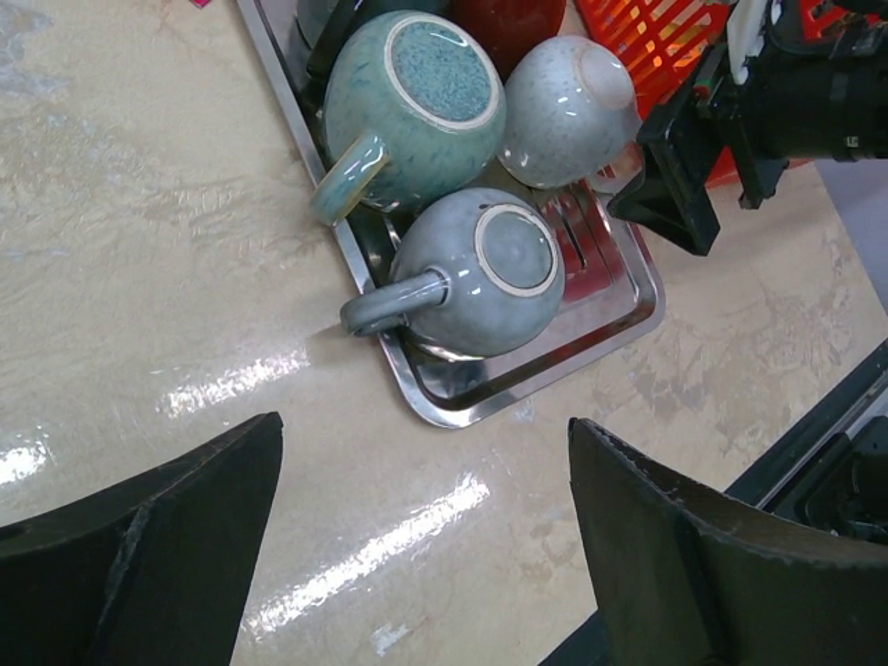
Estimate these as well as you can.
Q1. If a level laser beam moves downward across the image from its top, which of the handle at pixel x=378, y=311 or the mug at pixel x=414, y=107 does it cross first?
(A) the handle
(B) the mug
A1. B

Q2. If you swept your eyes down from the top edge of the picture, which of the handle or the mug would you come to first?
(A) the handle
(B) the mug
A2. B

